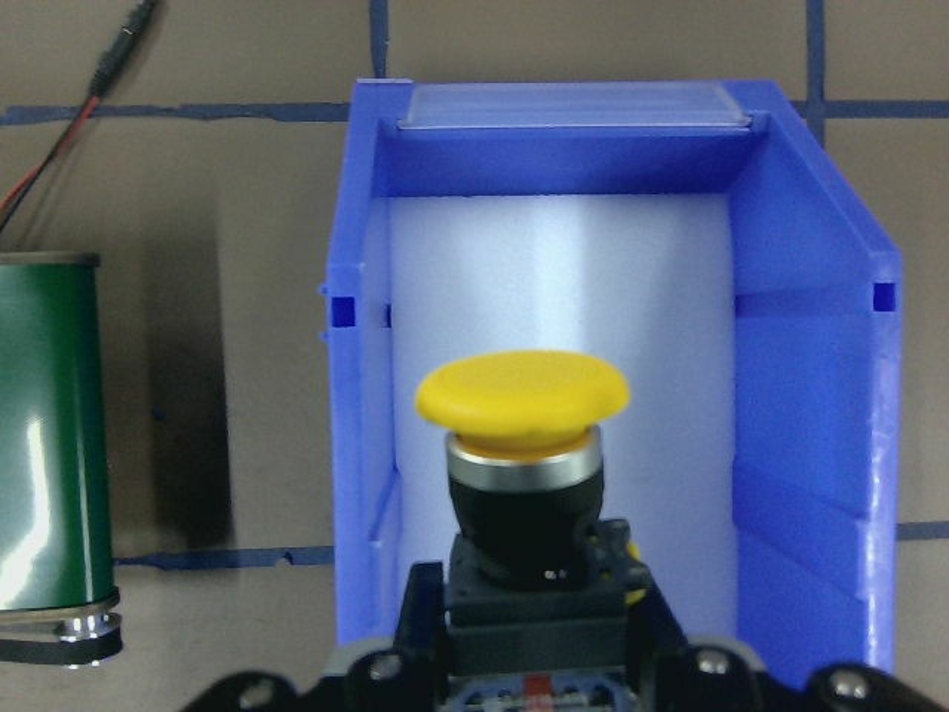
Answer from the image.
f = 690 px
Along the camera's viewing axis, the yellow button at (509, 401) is 129 millimeters out.
